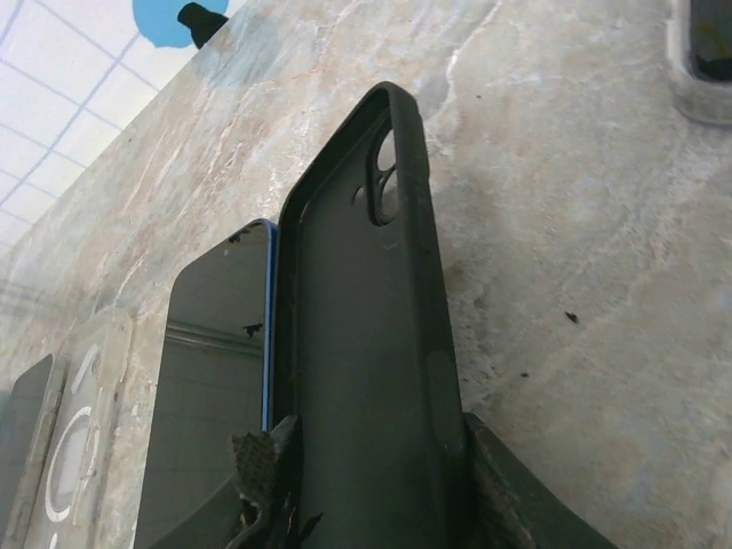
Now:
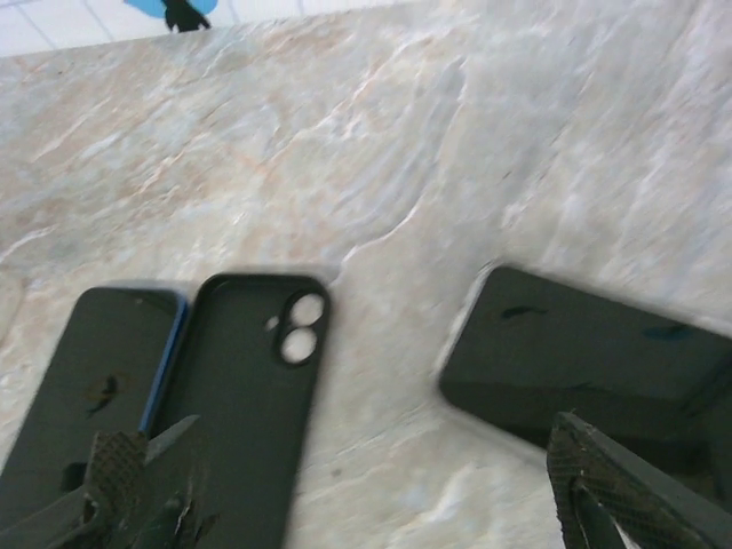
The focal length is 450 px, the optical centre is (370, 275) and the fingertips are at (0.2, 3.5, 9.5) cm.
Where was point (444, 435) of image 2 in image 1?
out of view
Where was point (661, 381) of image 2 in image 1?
out of view
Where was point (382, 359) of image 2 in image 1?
[566, 132]
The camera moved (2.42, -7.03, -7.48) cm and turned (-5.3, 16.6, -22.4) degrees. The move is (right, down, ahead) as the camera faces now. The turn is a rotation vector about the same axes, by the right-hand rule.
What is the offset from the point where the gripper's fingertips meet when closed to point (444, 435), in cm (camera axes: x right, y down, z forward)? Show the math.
In image 1: out of view, so can't triangulate
Estimated depth ≈ 18.0 cm
Right of the camera = (x − centre x) × depth / focal length = (444 − 370) × 18.0 / 450 = 3.0 cm
Down from the camera = (y − centre y) × depth / focal length = (435 − 275) × 18.0 / 450 = 6.4 cm
From the fingertips = (right, down, depth) − fingertips = (3.0, 6.4, 18.0) − (0.2, 3.5, 9.5) = (2.8, 2.9, 8.5) cm
Would closing now pinch that exact spot? no
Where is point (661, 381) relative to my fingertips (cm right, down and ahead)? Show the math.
In image 1: out of view, so can't triangulate
Estimated depth ≈ 15.9 cm
Right of the camera ≈ 10.5 cm
Down from the camera ≈ 3.8 cm
From the fingertips = (right, down, depth) − fingertips = (10.5, 3.8, 15.9) − (0.2, 3.5, 9.5) = (10.3, 0.3, 6.4) cm
Would closing now pinch that exact spot? no
